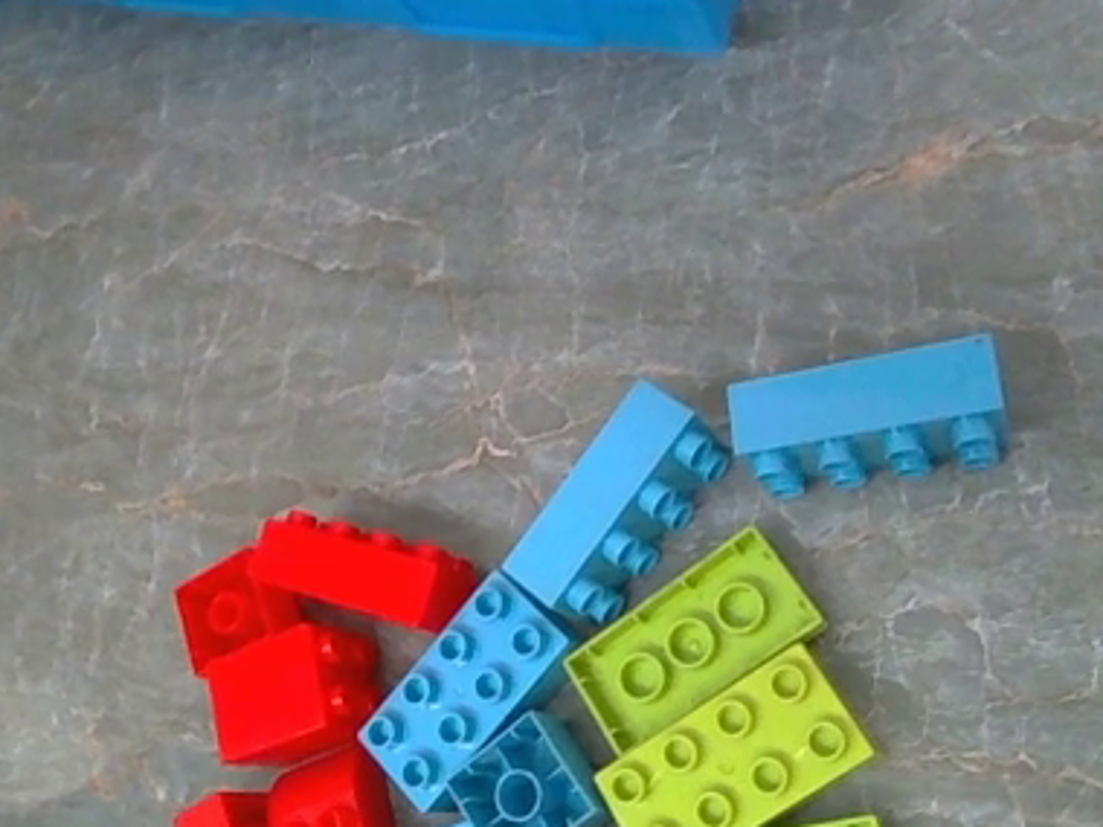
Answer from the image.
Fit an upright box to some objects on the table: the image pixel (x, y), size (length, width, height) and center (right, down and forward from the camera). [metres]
1. blue toy brick: [904, 413], [0.062, 0.027, 0.032], [0.081, 0.005, 0.292] m
2. blue toy brick: [640, 477], [0.063, 0.027, 0.032], [0.022, 0.028, 0.312] m
3. red toy brick: [300, 692], [0.046, 0.035, 0.032], [-0.072, 0.087, 0.334] m

